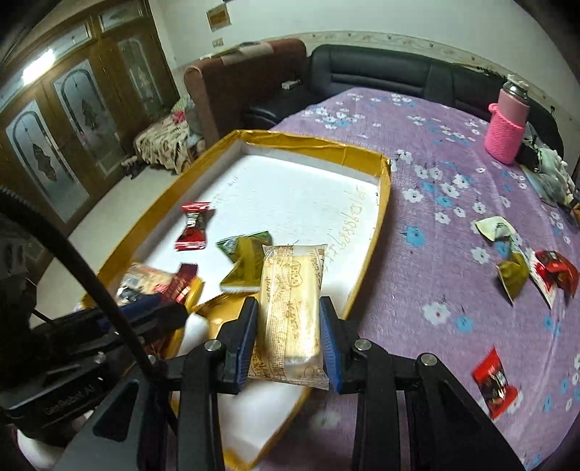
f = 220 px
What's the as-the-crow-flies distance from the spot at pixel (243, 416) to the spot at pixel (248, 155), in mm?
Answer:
322mm
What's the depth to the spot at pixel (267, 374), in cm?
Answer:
10.2cm
